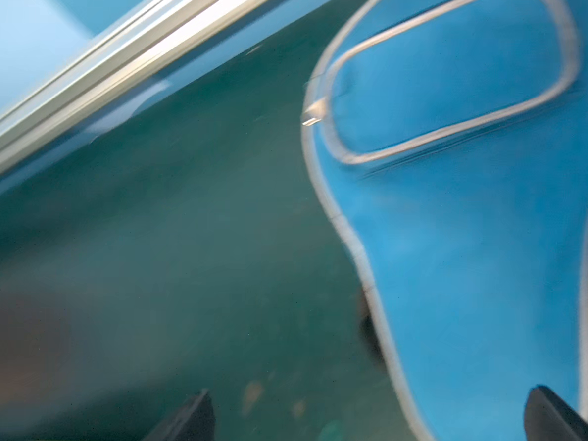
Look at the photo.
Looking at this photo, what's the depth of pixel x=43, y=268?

Around 17.6 inches.

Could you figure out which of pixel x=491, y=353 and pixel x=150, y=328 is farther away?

Pixel x=150, y=328.

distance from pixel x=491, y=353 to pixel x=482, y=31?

Around 6.4 inches.

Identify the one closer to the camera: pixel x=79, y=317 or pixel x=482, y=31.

Pixel x=482, y=31.

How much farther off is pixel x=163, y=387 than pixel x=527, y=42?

Around 5.6 inches.

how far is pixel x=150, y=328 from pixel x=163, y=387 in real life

Around 2.0 inches.

